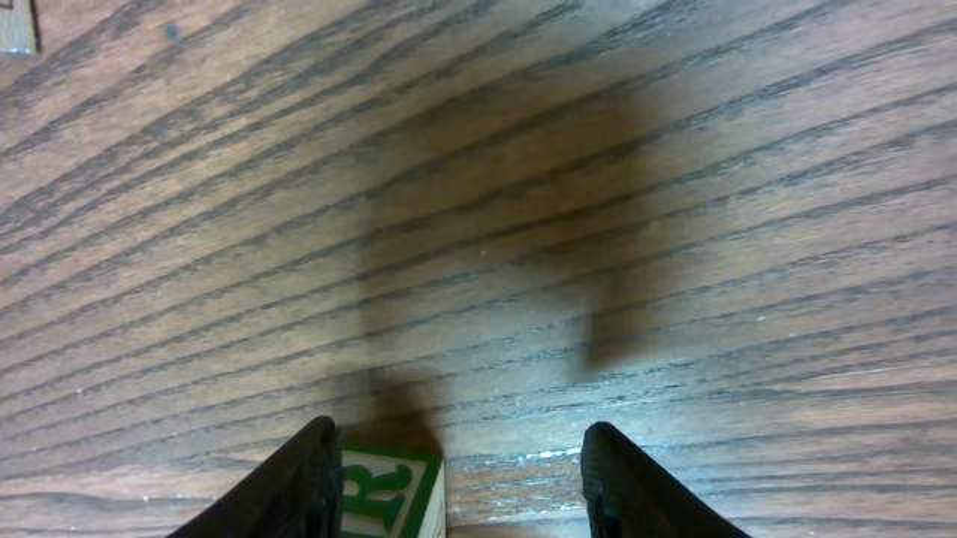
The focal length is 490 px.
How far apart are the jaw tips and the small green-lettered wooden cube? In mm, please. A rough figure will do. Digits only. 26
